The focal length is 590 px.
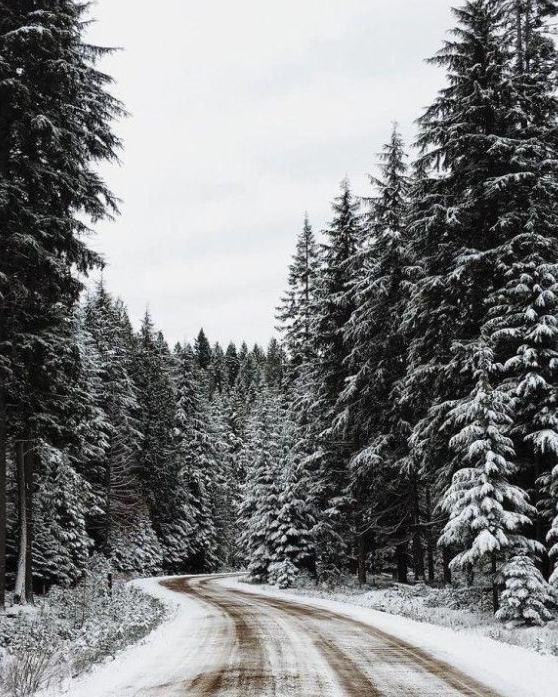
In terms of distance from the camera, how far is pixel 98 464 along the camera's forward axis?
36.3m

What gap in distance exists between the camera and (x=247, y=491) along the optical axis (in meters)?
37.3

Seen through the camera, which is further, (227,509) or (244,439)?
(244,439)

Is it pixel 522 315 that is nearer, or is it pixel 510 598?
pixel 510 598

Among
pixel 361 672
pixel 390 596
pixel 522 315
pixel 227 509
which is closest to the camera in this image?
pixel 361 672

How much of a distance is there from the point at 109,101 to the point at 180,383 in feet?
127

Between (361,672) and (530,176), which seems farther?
(530,176)

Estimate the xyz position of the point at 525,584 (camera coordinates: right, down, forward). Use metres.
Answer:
(5.40, 5.18, 12.68)

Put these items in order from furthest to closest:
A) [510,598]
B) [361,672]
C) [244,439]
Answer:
1. [244,439]
2. [510,598]
3. [361,672]

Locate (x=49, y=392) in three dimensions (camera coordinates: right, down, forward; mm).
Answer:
(-6379, 1242, 16132)

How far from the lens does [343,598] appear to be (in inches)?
840

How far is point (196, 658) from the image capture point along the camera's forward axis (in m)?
8.80

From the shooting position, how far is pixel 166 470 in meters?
45.8

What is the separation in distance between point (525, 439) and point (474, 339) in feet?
11.7

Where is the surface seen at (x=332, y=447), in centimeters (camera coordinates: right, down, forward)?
(252, 472, 2763)

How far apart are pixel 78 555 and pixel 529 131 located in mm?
25395

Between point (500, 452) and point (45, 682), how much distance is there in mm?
11441

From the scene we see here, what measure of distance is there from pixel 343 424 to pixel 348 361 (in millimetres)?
2617

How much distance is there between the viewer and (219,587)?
2779 cm

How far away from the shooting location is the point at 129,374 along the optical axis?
4662 cm

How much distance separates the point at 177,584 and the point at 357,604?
13.4 meters

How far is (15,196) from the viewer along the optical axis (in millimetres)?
15383

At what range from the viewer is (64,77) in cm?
1643
